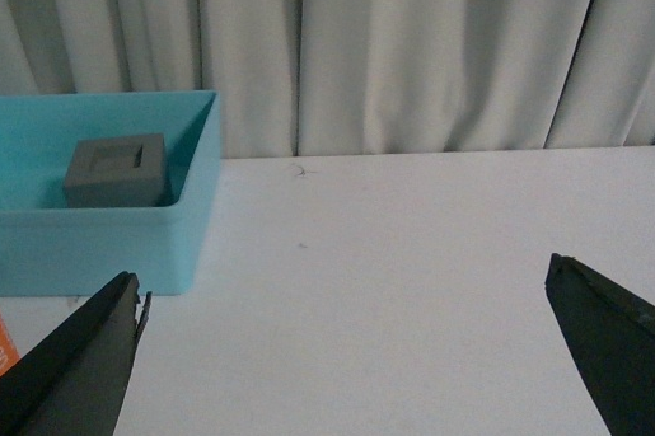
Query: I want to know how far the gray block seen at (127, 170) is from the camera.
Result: 49.3cm
